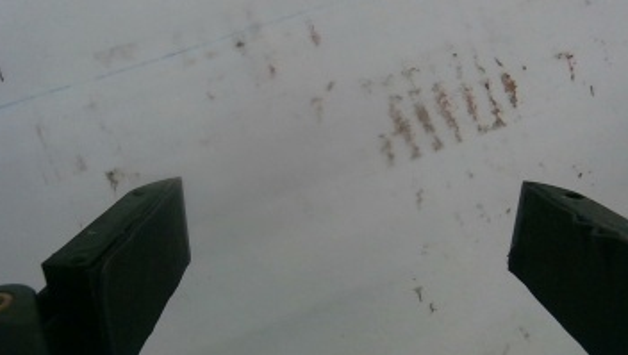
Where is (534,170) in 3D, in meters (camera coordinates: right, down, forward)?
(0.106, -0.003, 0.187)

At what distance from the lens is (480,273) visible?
186 mm

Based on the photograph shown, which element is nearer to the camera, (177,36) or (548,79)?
(177,36)

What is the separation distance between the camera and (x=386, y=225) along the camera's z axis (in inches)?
6.98

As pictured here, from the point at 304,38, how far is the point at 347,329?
0.431ft

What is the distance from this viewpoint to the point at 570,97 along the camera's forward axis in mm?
188

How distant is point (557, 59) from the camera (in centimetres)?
18.6

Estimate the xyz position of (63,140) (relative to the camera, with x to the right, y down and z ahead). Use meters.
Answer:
(-0.102, -0.015, 0.154)

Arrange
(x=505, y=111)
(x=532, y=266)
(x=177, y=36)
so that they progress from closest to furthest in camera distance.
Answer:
(x=532, y=266) < (x=177, y=36) < (x=505, y=111)

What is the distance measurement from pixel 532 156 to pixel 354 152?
0.290ft

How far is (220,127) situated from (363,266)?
88 mm

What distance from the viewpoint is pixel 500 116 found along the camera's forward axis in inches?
7.20

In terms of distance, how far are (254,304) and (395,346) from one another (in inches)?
2.74

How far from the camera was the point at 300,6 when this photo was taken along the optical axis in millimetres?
165

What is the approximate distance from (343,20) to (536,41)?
94 mm

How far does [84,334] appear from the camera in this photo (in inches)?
2.46

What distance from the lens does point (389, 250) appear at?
0.586ft

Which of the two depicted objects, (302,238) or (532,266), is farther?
(302,238)

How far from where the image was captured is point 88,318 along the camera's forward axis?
62mm

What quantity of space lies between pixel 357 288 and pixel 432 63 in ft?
0.354

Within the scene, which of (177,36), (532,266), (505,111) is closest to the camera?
(532,266)

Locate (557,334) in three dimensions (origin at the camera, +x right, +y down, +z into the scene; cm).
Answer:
(12.3, 7.9, 19.7)

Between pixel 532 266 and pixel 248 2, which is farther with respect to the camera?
pixel 248 2
